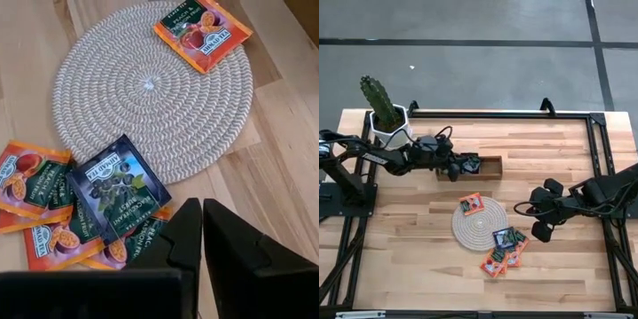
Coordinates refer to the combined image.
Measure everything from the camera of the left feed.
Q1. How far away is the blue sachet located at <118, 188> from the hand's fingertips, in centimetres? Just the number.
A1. 14.9

